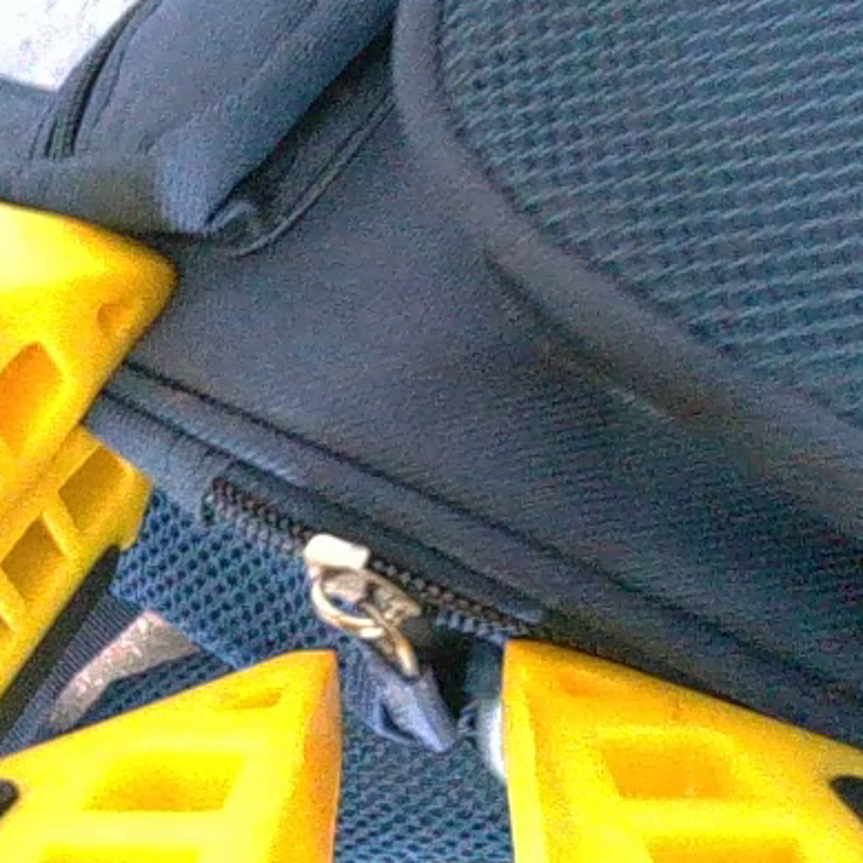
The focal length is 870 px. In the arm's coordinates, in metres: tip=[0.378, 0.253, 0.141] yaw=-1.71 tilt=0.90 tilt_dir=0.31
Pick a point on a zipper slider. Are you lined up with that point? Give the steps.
Zipper slider: at (353, 600)
Spot straight below the gripper: (423, 690)
Gap right in the picture ≈ -0.002 m
Gap up in the picture ≈ 0.010 m
Picture right, in the arm's axes = (cos(yaw), sin(yaw)) = (cos(-1.71), sin(-1.71)) = (-0.139, -0.990)
Picture up, in the arm's axes = (-sin(yaw), cos(yaw)) = (0.990, -0.139)
Move = gap right × picture right + gap up × picture up = -0.002 × (-0.139, -0.990) + 0.010 × (0.990, -0.139) = (0.010, 0.001) m
Goal = tip + move = (0.378, 0.253) + (0.010, 0.001) = (0.388, 0.254) m
Length of the move = √(0.010² + 0.001²) = 0.010 m
Lined up (within 0.02 m)? 0.010 < 0.02, so yes
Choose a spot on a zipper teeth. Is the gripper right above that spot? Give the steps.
Zipper teeth: at (229, 504)
Spot straight below the gripper: (423, 690)
Gap right in the picture ≈ -0.016 m
Gap up in the picture ≈ 0.020 m
Picture right, in the arm's axes = (cos(yaw), sin(yaw)) = (cos(-1.71), sin(-1.71)) = (-0.139, -0.990)
Picture up, in the arm's axes = (-sin(yaw), cos(yaw)) = (0.990, -0.139)
Move = gap right × picture right + gap up × picture up = -0.016 × (-0.139, -0.990) + 0.020 × (0.990, -0.139) = (0.022, 0.013) m
Goal = tip + move = (0.378, 0.253) + (0.022, 0.013) = (0.400, 0.266) m
Length of the move = √(0.022² + 0.013²) = 0.026 m
Lined up (within 0.02 m)? 0.026 ≥ 0.02, so no
